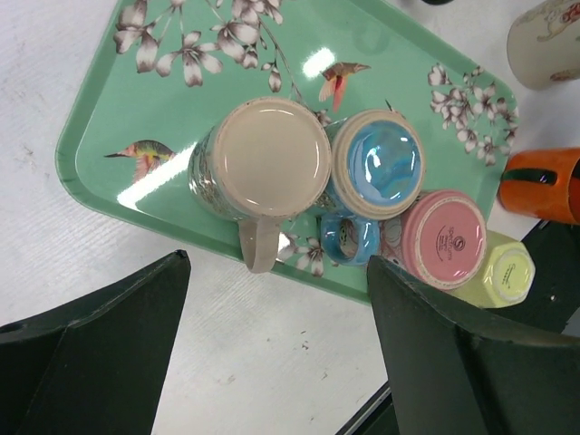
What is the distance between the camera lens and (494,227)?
1.506 ft

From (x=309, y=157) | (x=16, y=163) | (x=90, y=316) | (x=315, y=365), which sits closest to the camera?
(x=90, y=316)

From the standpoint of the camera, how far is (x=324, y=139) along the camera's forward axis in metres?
0.222

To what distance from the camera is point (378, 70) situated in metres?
0.389

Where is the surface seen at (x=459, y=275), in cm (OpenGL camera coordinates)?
(14.1, -4.5, -29.2)

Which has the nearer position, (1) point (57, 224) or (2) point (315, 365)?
(1) point (57, 224)

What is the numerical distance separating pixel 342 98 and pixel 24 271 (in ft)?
1.106

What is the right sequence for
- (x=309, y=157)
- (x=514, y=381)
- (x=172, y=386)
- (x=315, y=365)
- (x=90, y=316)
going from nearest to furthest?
(x=514, y=381), (x=90, y=316), (x=309, y=157), (x=172, y=386), (x=315, y=365)

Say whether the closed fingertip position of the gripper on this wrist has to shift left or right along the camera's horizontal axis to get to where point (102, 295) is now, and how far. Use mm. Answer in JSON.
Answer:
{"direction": "left", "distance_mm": 46}

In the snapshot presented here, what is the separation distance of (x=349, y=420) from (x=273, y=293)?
0.592 ft

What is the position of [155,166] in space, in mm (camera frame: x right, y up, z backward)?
(-120, 50, -322)

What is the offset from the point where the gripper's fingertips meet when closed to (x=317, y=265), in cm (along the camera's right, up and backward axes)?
(3.6, -3.0, -22.8)

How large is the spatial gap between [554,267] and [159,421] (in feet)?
1.758

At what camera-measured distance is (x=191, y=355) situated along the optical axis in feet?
1.129

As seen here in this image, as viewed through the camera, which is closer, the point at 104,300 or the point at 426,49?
the point at 104,300

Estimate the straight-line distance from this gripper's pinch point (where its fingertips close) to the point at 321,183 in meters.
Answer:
0.088

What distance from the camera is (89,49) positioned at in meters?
0.303

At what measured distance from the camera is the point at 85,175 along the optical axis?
30.5 centimetres

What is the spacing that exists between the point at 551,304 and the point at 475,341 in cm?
55.6

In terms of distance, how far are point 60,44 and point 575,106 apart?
0.629 m

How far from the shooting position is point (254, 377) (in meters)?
0.365

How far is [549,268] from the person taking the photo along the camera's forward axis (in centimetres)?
49.2

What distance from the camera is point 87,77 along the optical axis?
289mm

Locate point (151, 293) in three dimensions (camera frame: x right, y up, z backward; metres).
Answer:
(-0.043, -0.023, -0.113)

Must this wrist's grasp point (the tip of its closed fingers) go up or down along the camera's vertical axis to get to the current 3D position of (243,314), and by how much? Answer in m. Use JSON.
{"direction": "down", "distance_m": 0.077}

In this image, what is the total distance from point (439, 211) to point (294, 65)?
0.663ft

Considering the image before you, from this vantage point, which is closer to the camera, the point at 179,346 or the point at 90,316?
the point at 90,316
